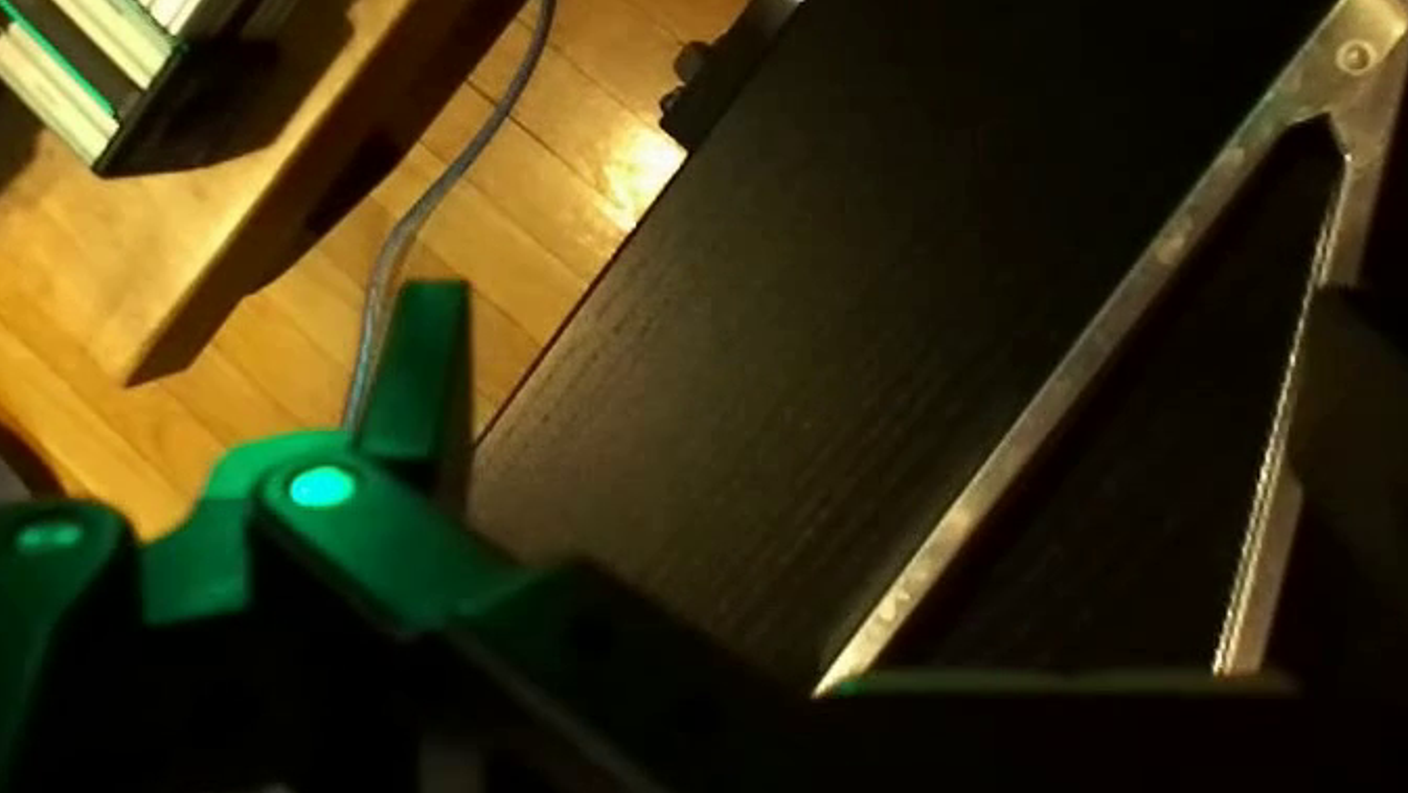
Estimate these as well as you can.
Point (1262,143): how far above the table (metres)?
Its height is 0.016 meters.

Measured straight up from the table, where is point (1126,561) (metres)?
It's 0.000 meters up.

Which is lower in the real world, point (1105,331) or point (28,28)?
It's point (1105,331).

